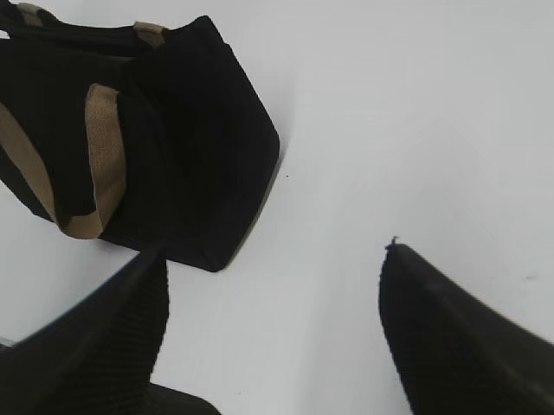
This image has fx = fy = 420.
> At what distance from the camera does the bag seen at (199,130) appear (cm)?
32.0cm.
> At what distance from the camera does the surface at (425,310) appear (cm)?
9.1cm.
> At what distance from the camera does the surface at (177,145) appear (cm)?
30.3cm.
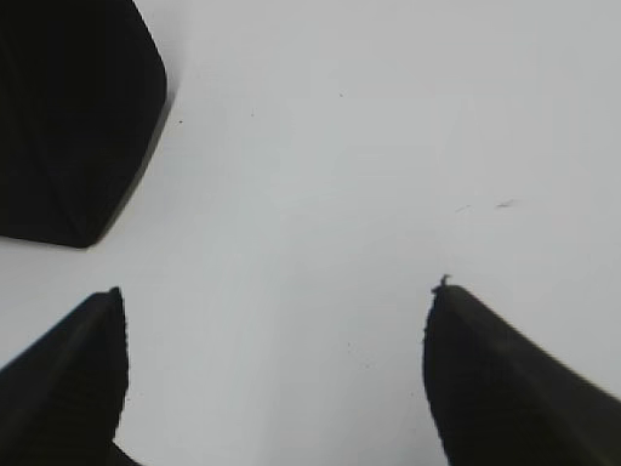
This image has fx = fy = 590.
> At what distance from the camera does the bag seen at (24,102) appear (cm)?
30.6cm.
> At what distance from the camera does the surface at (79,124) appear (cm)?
34.3cm.
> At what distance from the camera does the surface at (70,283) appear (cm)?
36.9cm.
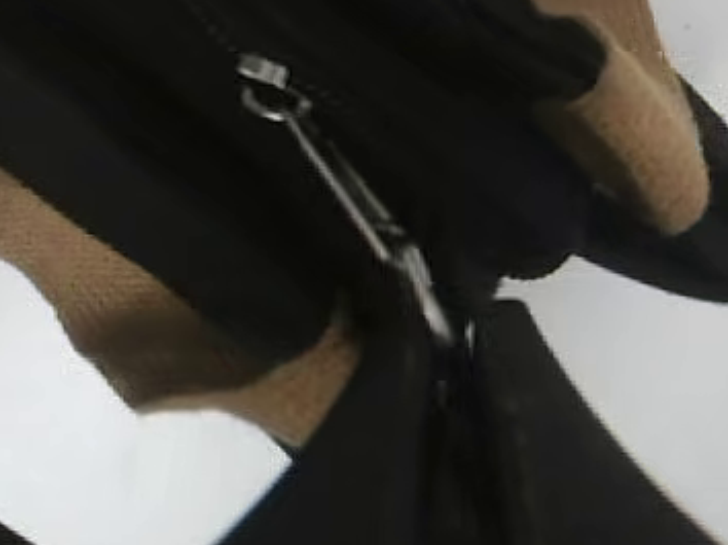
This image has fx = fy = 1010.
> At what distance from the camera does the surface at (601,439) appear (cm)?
8.9cm.
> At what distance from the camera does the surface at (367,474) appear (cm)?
8.5cm.
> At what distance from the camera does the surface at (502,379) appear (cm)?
9.8cm.
